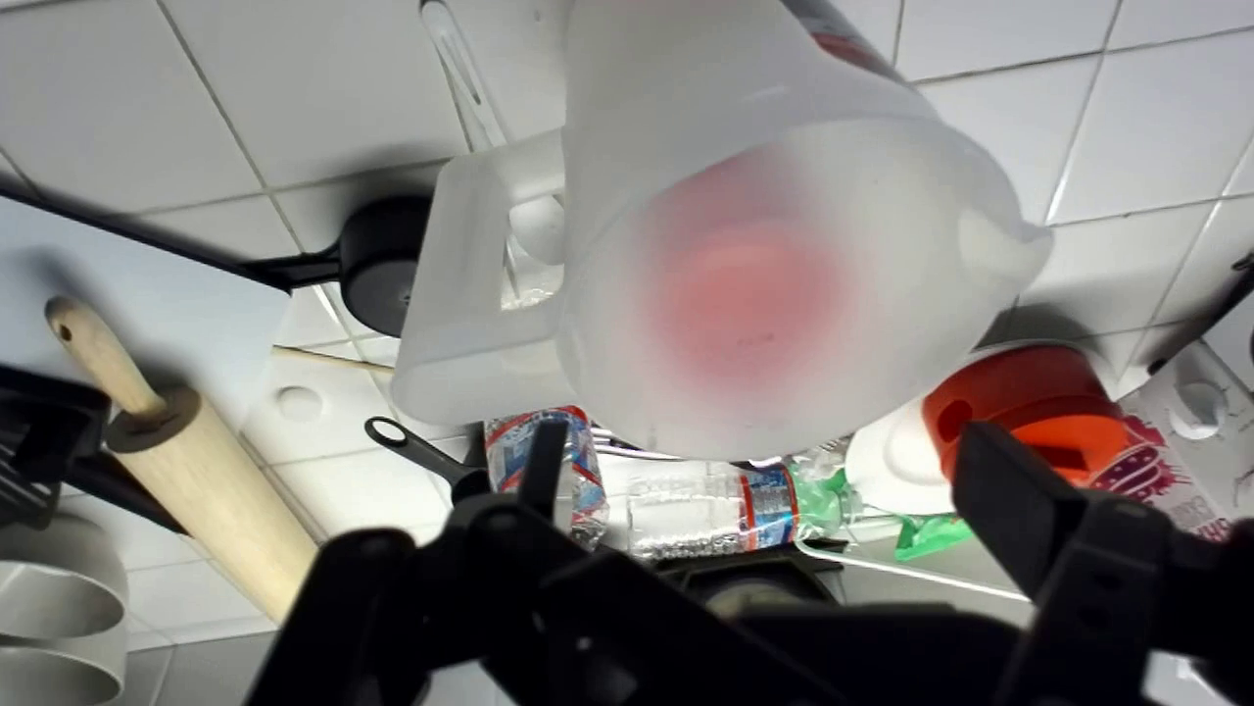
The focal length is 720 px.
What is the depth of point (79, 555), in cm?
55.4
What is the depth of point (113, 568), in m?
0.575
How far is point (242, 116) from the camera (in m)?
0.353
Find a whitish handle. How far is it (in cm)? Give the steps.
Pixel: (84, 334)
Edges: (52, 299), (159, 418)
Apparent size = √((159 - 52)² + (418 - 299)²) = 160 px
Actual size ≈ 8.9 cm
Distance = focal length · actual size / apparent size = 720 · 8.9 / 160 = 40.0 cm
